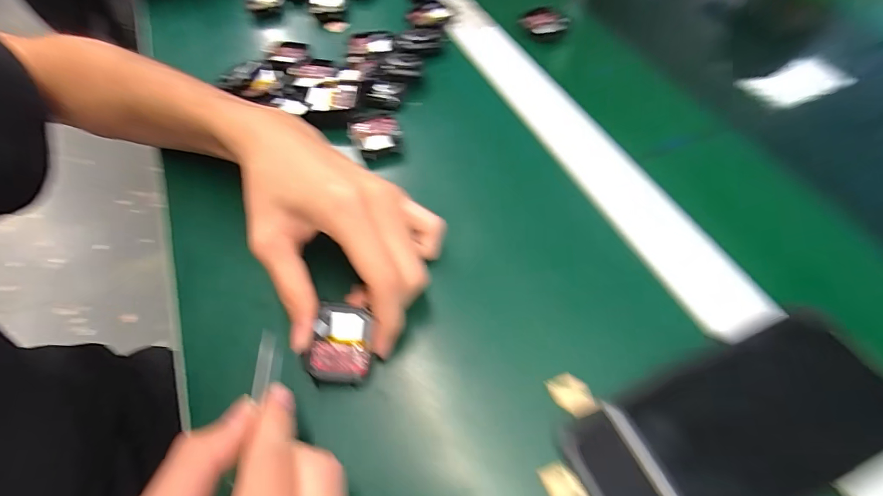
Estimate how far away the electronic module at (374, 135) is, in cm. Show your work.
Opposite edges: (348, 137), (401, 137)
Real size ≈ 4.3 cm
Size in pixels = 401 − 348 = 53 px
Focal length ≈ 410 px
Distance = focal length × real size / size in pixels = 410 × 4.3 / 53 = 33.3 cm
